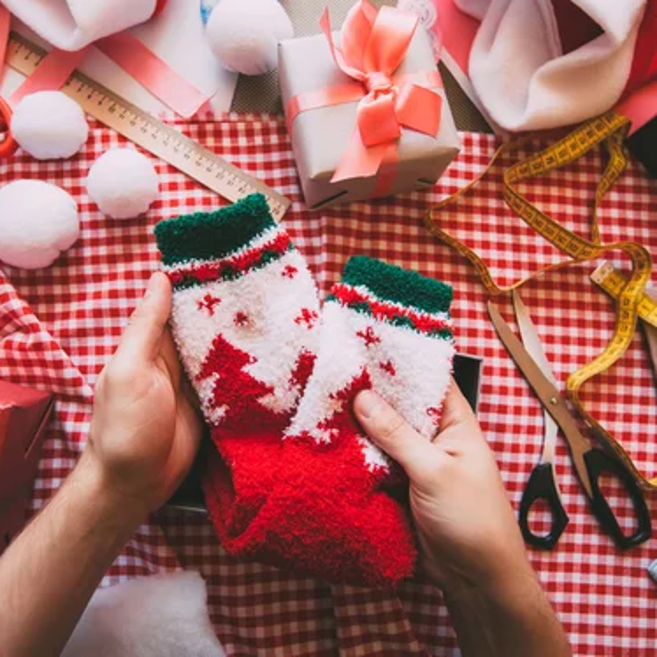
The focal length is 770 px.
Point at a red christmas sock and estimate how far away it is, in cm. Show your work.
Pixel: (241, 346)
Endpoints: (234, 206), (248, 550)
Size in pixels = √((248 - 234)² + (550 - 206)²) = 344 px
Real size ≈ 22.2 cm
Depth = focal length · real size / size in pixels = 770 · 22.2 / 344 = 49.7 cm
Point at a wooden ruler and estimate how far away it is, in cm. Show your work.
Pixel: (150, 132)
Endpoints: (9, 48), (283, 213)
Size in pixels = √((283 - 9)² + (213 - 48)²) = 320 px
Real size ≈ 23.7 cm
Depth = focal length · real size / size in pixels = 770 · 23.7 / 320 = 57.0 cm
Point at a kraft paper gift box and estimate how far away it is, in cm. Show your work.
Pixel: (341, 123)
Endpoints: (278, 78), (443, 171)
Size in pixels = √((443 - 278)² + (171 - 78)²) = 189 px
Real size ≈ 12.7 cm
Depth = focal length · real size / size in pixels = 770 · 12.7 / 189 = 51.7 cm
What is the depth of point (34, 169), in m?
0.57
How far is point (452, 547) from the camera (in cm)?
46.7
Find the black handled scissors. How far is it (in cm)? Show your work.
Pixel: (575, 440)
Endpoints: (512, 292), (622, 548)
Size in pixels = √((622 - 512)² + (548 - 292)²) = 279 px
Real size ≈ 19.9 cm
Depth = focal length · real size / size in pixels = 770 · 19.9 / 279 = 54.9 cm
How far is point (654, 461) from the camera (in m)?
0.56
